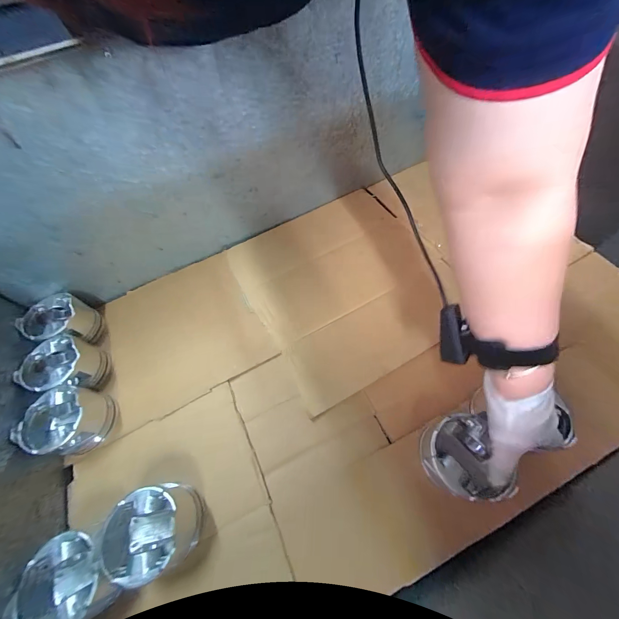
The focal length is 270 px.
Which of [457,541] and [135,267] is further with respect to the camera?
[135,267]

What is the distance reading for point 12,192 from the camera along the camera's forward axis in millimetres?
418

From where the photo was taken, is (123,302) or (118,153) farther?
(123,302)

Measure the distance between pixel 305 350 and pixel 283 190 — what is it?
1.184ft

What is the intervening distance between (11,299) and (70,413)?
0.275m

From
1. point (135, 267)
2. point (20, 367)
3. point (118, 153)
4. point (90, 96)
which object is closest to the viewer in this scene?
point (90, 96)

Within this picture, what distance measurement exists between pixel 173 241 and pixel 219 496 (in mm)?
508

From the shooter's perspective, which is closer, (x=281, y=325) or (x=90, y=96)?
(x=90, y=96)

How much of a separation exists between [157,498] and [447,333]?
17.32 inches

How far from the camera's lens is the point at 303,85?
1.573 ft

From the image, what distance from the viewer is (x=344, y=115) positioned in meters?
0.567

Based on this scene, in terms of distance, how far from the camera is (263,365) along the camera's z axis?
0.525 m

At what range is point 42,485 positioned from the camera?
0.435 m

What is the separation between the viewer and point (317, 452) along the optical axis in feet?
1.489

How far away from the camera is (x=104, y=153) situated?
16.67 inches

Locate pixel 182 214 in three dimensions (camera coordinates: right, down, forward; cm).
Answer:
(-26.6, -20.0, 57.2)

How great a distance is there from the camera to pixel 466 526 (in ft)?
1.319

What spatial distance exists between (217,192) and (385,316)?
1.391ft

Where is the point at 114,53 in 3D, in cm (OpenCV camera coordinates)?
(-24.7, -32.5, 34.8)

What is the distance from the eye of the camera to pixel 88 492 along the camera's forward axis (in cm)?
45.4

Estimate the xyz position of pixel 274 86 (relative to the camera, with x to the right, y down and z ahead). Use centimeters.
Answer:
(-5.9, -37.3, 45.8)

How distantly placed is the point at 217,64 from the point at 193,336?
46.7 centimetres

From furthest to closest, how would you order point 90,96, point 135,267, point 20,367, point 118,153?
1. point 135,267
2. point 20,367
3. point 118,153
4. point 90,96
